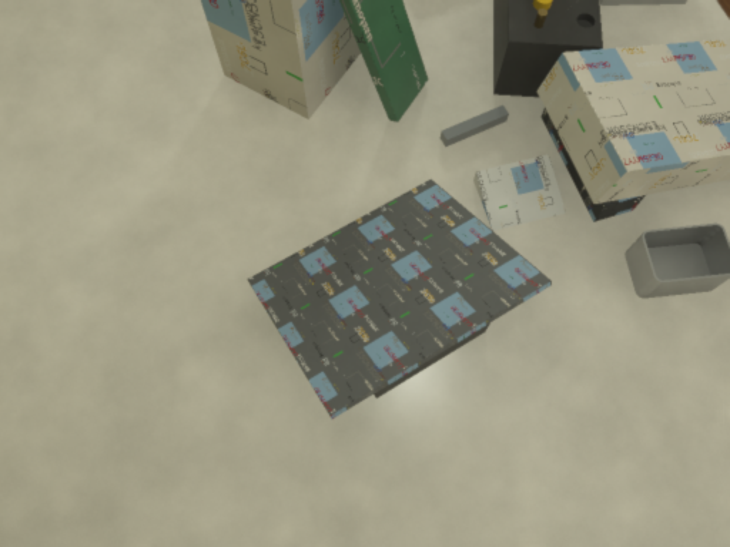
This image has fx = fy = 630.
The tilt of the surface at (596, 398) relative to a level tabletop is 0 degrees.
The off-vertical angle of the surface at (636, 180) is 0 degrees.
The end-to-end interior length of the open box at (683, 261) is 6.1 cm.
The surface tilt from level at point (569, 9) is 1 degree.
